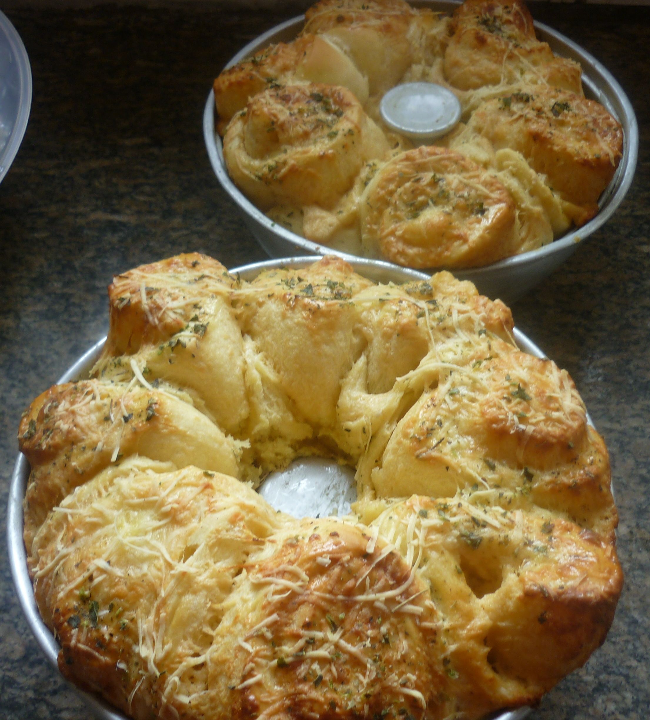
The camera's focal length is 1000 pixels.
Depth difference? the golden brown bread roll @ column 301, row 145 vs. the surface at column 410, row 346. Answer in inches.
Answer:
4 inches
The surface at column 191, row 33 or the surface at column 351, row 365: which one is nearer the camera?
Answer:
The surface at column 351, row 365
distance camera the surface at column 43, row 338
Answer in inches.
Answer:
23 inches
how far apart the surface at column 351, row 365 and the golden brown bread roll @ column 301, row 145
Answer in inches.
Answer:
6 inches
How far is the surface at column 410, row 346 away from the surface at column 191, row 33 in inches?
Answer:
15 inches
